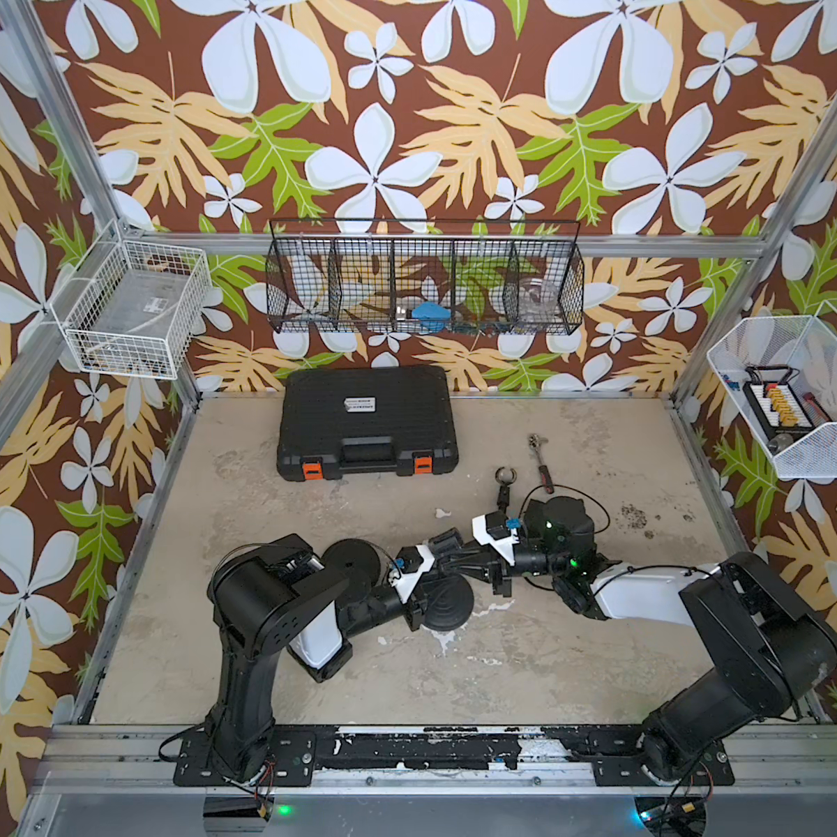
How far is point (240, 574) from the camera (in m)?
0.533
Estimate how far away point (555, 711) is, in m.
0.803
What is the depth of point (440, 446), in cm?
103.7
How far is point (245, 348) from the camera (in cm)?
116.9
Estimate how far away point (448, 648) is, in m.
0.861
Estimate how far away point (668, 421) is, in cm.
120.9
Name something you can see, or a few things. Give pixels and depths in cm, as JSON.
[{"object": "black base rail", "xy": [247, 755], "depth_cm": 65.4}, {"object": "blue object in basket", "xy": [433, 317], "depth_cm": 96.5}, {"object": "black plastic tool case", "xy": [334, 420], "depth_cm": 108.7}]
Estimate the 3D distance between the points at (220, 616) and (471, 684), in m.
0.466
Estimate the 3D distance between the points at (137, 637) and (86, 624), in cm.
8.8
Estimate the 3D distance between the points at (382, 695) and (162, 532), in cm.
53.6
